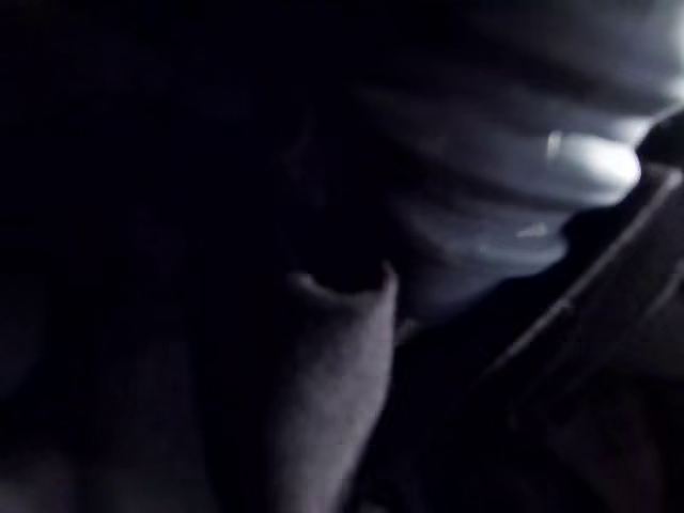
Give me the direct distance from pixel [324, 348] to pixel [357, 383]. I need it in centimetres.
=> 1.0 centimetres
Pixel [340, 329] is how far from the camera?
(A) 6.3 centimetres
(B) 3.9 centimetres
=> A
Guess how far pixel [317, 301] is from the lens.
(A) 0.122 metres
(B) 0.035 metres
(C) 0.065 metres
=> C
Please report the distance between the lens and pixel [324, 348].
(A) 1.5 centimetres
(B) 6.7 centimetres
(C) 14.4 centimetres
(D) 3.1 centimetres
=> B
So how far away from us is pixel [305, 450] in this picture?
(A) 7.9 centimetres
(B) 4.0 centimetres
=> A
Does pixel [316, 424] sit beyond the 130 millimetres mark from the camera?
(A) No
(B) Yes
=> A
